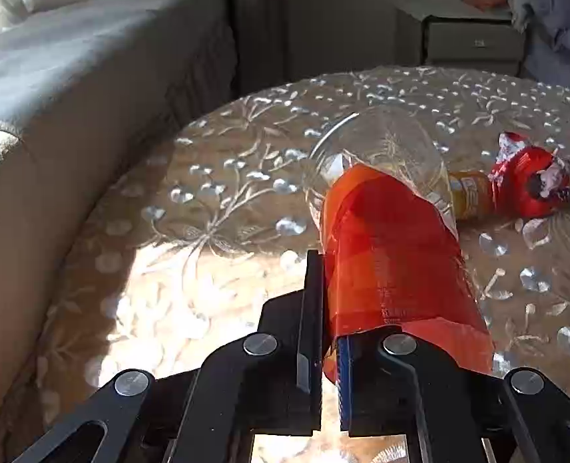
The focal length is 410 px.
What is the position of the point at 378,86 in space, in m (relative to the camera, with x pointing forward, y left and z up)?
(0.536, -0.130, 0.201)

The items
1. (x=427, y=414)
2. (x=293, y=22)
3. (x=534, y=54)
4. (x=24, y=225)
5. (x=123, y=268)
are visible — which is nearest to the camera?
(x=427, y=414)

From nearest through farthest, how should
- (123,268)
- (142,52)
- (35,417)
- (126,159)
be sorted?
(35,417)
(123,268)
(126,159)
(142,52)

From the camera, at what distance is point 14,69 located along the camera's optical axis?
16.20 inches

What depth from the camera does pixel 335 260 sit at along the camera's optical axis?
11.3cm

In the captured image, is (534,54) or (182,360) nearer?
(182,360)

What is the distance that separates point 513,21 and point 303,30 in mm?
922

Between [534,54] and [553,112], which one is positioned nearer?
[553,112]

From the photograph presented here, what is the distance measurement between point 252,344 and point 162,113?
1.819 ft

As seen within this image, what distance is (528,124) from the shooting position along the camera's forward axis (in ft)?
1.40

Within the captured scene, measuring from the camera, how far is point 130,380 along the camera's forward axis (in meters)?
0.07

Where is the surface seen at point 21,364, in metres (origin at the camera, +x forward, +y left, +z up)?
(0.228, 0.180, -0.098)

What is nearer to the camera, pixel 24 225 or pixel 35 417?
pixel 35 417

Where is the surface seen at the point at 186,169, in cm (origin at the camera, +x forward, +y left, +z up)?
(40.6, 10.1, 6.0)

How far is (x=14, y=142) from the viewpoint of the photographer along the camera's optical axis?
263 millimetres

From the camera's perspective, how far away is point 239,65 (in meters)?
1.35

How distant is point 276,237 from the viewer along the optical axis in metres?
0.32

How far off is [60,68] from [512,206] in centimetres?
46.8

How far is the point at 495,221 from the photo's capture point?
0.30 m

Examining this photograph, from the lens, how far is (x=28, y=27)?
2.417 ft

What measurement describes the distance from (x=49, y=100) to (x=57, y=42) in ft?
0.92

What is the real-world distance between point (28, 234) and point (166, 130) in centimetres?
34.4

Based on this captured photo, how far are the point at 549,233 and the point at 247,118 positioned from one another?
0.36 metres
